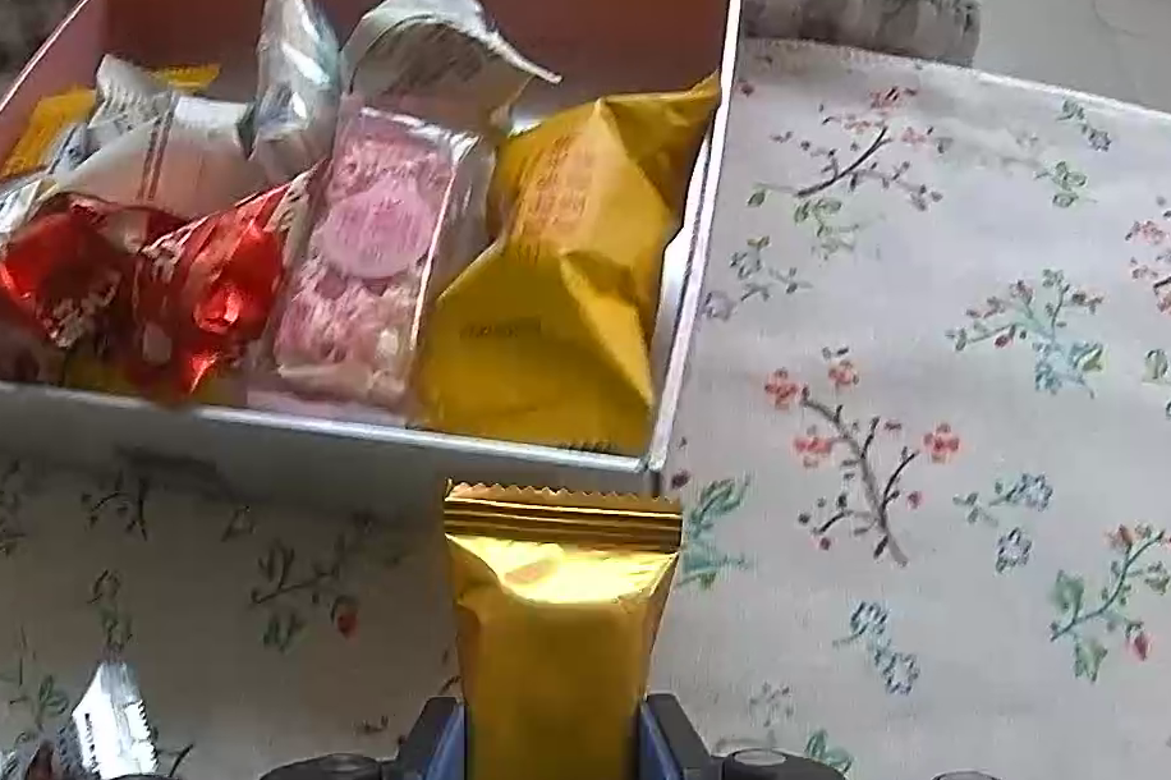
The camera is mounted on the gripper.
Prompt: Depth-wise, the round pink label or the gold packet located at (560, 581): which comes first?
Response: gold packet

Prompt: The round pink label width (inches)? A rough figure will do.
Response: 1

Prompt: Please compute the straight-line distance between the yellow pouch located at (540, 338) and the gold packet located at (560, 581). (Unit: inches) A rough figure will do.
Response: 3

